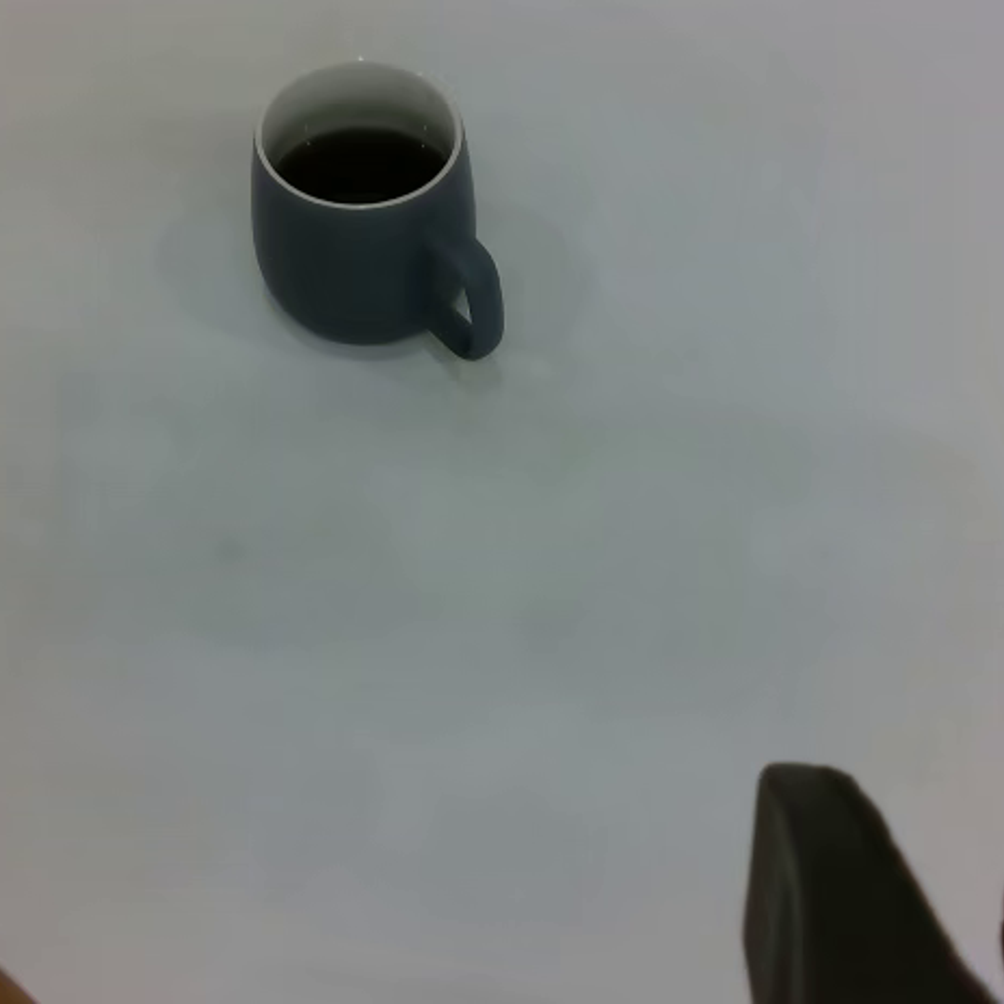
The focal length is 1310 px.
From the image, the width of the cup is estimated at 0.093 m.
